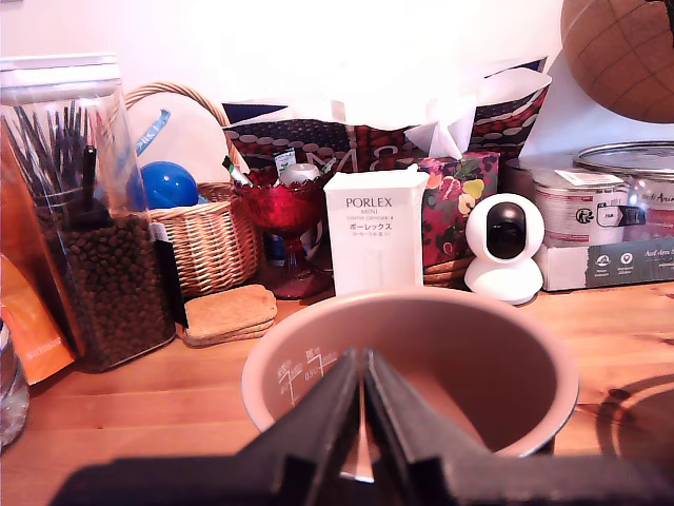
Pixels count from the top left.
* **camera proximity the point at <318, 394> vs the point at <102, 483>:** the point at <102, 483>
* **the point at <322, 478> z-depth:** 8 cm
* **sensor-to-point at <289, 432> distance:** 9 cm
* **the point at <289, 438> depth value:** 8 cm
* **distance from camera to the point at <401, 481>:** 8 cm
